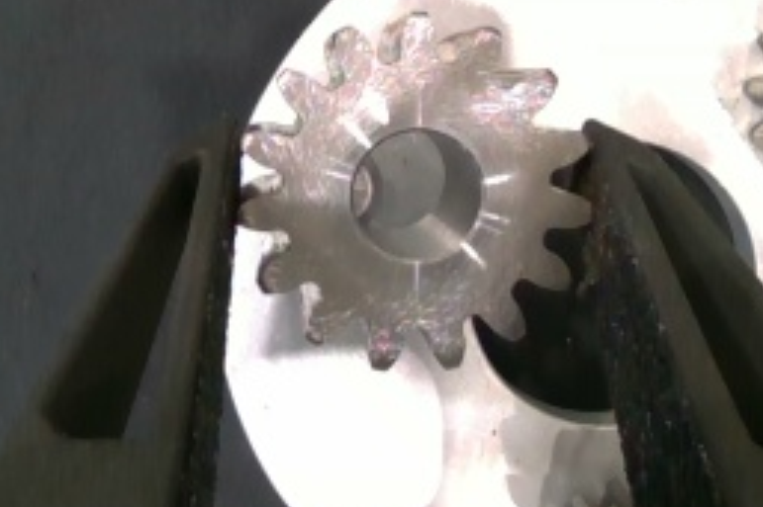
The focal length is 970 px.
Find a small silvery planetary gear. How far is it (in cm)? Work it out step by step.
Position in the image: (420, 108)
Edge pixels: (414, 13), (414, 327)
Size in pixels = 327 − 13 = 314 px
Actual size ≈ 3.8 cm
Depth = focal length × actual size ÷ size in pixels = 970 × 3.8 ÷ 314 = 11.7 cm
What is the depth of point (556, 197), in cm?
11.5
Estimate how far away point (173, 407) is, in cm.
8.0
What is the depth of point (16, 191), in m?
0.169
